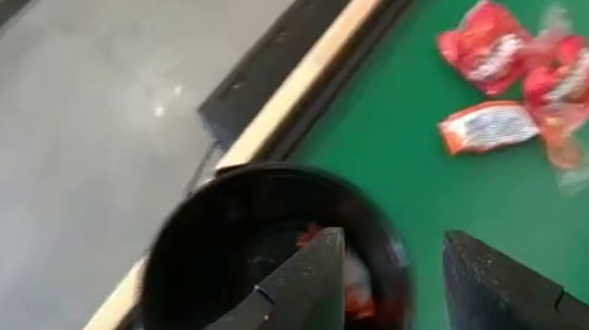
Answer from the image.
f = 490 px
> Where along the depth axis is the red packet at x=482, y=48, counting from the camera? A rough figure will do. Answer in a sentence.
Seen from the camera, the red packet at x=482, y=48 lies at a depth of 41 cm.
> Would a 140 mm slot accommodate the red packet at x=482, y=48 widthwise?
yes
